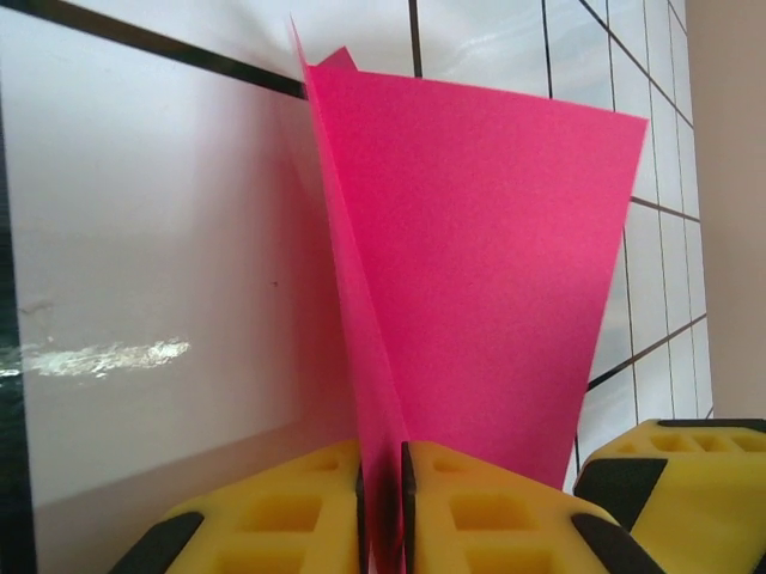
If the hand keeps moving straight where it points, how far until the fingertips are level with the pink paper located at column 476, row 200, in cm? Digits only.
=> 3.5
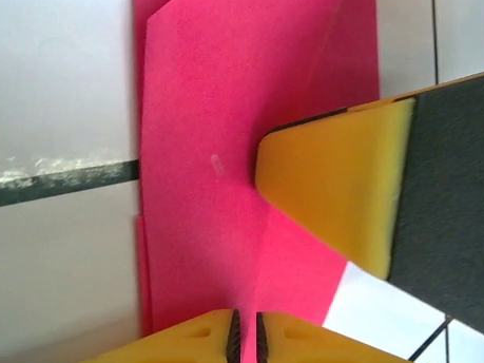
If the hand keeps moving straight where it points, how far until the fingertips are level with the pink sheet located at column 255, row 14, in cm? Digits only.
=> 4.1
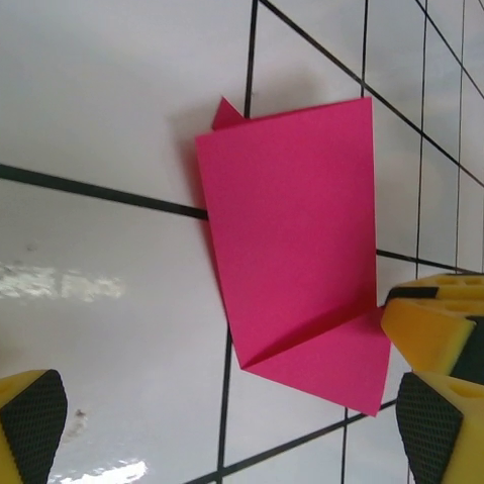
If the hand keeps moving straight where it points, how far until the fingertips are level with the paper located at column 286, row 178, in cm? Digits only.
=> 8.8
